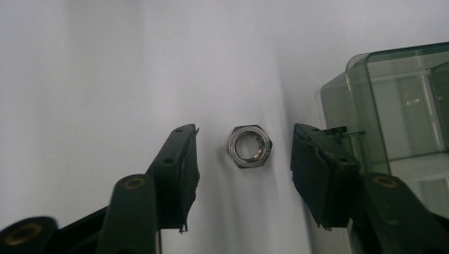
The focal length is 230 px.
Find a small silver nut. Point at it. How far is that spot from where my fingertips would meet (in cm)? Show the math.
Where the fingertips would meet: pixel (242, 140), depth ≈ 11.2 cm
Small silver nut: pixel (253, 130), depth ≈ 11.6 cm
Ahead = object depth - fingertip depth = 11.6 - 11.2 = 0.4 cm
Right of the fingertips ≈ 0.6 cm
Down from the fingertips ≈ -0.5 cm
Total distance = √(ahead² + right² + down²) = √(0.4² + 0.6² + (-0.5)²) = 0.9 cm
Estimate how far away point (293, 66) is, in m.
0.131
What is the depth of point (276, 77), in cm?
13.0
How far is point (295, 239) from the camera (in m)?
0.123
